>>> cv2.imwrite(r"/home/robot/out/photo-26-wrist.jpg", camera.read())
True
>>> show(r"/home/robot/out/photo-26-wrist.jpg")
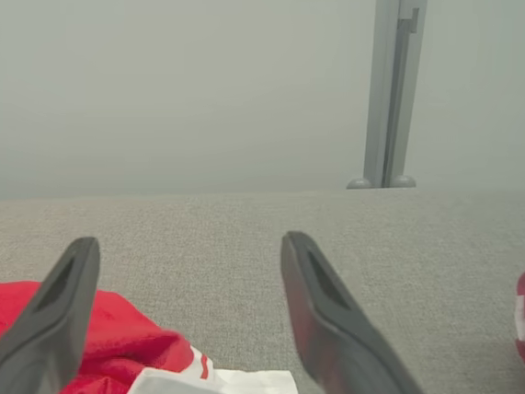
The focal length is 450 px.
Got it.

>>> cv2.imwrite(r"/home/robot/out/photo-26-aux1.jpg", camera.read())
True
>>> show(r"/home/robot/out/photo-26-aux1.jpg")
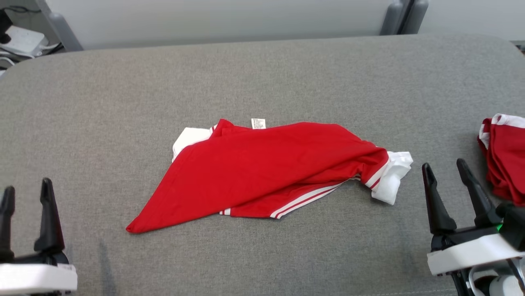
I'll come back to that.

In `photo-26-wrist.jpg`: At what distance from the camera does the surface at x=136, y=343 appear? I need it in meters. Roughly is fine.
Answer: 0.21 m.
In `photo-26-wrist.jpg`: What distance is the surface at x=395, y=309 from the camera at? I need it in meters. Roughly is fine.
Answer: 0.31 m.
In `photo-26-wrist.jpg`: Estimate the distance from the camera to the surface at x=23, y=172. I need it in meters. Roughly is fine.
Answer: 0.79 m.
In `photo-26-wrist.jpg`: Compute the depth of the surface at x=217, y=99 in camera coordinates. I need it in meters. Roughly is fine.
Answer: 0.73 m.
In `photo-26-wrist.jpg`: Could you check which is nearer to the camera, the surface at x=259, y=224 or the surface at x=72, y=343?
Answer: The surface at x=72, y=343.
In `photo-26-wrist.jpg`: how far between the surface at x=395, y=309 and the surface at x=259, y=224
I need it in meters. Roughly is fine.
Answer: 0.15 m.
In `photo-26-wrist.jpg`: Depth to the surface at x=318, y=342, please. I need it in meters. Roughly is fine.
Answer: 0.08 m.
